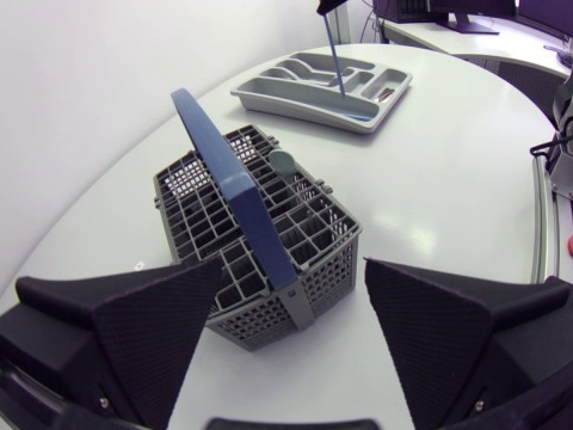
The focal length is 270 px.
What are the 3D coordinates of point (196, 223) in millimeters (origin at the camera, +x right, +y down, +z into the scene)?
(-85, 9, 245)

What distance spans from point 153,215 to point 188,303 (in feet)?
1.407

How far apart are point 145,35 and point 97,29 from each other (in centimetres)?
14.5

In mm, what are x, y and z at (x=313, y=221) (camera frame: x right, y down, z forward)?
(23, 6, 227)

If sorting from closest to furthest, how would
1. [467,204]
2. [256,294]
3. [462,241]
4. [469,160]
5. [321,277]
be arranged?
[256,294], [321,277], [462,241], [467,204], [469,160]

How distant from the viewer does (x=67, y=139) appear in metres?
0.485

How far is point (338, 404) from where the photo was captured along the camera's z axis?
0.219 meters

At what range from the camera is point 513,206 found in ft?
0.998

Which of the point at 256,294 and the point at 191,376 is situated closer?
the point at 256,294

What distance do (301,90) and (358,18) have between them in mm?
1073

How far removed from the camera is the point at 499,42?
77.9cm

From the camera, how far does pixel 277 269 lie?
17.6cm

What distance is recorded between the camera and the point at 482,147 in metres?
0.390

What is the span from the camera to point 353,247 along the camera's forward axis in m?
0.223

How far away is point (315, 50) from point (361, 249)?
79.4cm

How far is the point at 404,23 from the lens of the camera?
1.012 metres

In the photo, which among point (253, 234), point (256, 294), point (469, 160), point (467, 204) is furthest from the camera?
point (469, 160)

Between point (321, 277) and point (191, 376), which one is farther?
point (191, 376)

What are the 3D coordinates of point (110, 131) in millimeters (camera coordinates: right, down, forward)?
(-467, -209, 580)

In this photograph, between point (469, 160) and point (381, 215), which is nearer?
point (381, 215)

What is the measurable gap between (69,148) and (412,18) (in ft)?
4.988

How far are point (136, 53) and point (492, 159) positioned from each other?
0.849 meters

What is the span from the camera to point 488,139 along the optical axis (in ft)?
1.310
